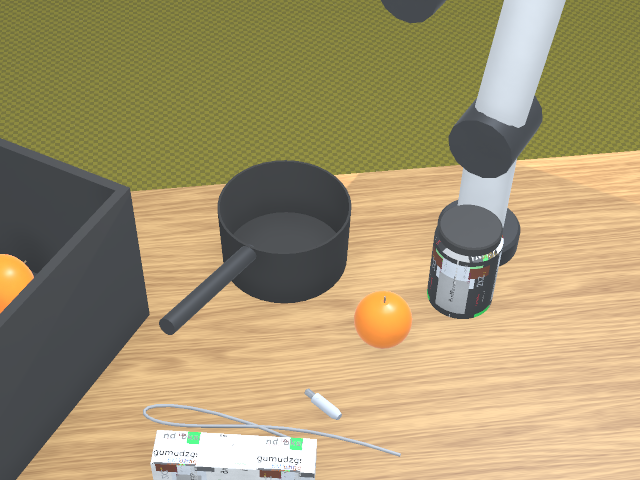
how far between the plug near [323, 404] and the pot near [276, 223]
1.0 feet
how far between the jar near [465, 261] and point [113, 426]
1.5 feet
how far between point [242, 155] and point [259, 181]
4.6 feet
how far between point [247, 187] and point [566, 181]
1.5 feet
